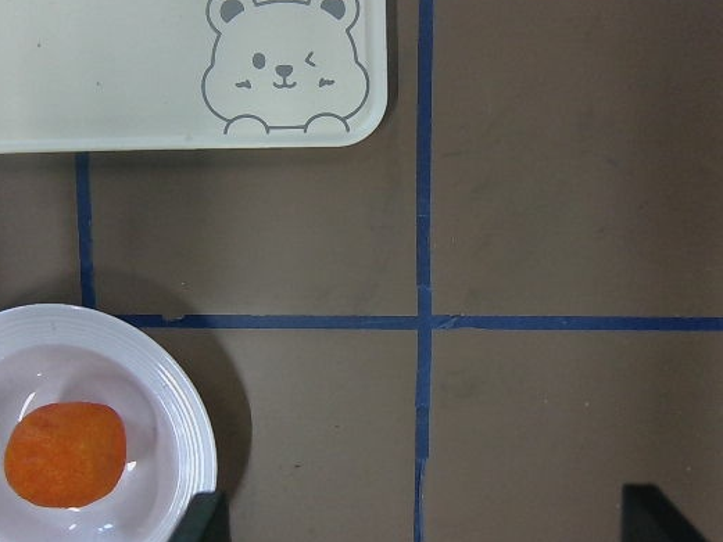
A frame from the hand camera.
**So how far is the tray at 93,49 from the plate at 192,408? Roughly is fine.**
about 0.26 meters

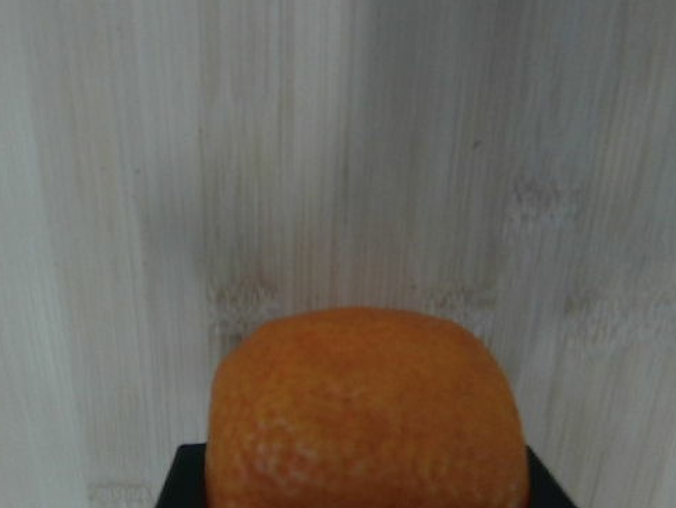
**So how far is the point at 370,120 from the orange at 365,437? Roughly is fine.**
about 0.07 meters

